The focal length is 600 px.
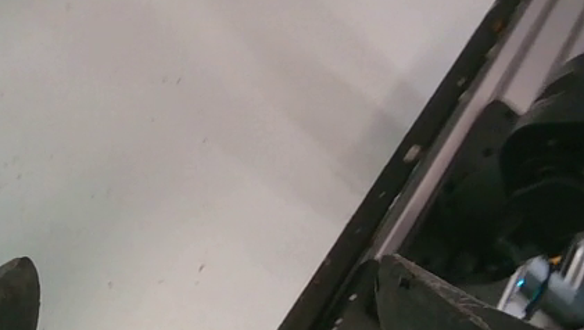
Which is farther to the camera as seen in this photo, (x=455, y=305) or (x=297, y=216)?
(x=297, y=216)

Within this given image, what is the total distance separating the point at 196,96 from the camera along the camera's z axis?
0.38m

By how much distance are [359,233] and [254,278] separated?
0.08m

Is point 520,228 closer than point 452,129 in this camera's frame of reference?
Yes

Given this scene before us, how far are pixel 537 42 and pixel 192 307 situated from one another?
366 mm

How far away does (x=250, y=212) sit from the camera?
0.36 m

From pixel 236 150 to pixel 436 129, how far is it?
0.15 metres

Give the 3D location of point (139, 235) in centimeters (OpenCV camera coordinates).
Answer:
(-8.7, 4.0, 32.8)

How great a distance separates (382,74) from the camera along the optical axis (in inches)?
17.41

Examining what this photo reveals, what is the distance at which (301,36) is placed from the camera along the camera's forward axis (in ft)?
1.40

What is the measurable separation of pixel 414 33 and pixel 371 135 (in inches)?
3.96

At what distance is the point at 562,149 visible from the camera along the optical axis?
0.989 feet

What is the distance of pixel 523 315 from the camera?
0.40 metres

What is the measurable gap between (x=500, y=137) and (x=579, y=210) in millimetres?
150

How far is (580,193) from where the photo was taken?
295 mm

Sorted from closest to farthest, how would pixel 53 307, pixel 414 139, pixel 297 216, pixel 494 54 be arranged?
1. pixel 53 307
2. pixel 297 216
3. pixel 414 139
4. pixel 494 54

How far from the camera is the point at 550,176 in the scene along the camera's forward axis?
30.4 cm

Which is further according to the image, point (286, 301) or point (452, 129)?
point (452, 129)

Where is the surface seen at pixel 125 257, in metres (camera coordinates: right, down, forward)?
(-0.093, 0.051, 0.321)

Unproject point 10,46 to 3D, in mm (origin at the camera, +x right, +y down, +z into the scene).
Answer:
(-168, -71, 341)

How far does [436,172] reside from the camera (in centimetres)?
42.1

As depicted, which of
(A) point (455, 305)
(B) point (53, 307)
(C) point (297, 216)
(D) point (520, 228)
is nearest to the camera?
(A) point (455, 305)

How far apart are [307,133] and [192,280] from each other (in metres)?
0.13
